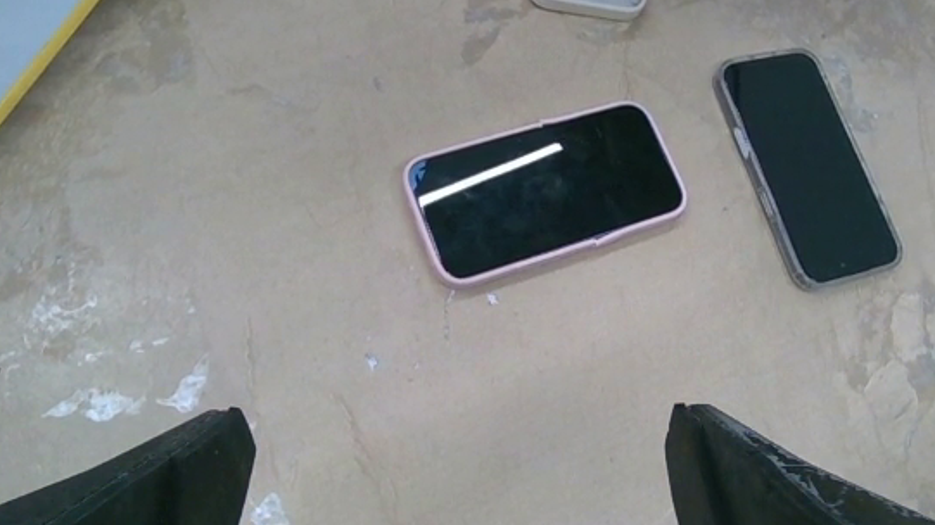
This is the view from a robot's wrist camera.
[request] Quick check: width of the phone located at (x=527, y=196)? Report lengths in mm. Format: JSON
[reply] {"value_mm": 73}
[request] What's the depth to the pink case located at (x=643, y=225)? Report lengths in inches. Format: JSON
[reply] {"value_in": 16.1}
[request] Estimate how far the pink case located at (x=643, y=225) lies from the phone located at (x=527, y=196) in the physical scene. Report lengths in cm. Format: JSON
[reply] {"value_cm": 6.7}
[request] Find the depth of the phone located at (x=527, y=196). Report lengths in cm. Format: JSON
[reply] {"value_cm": 40.0}
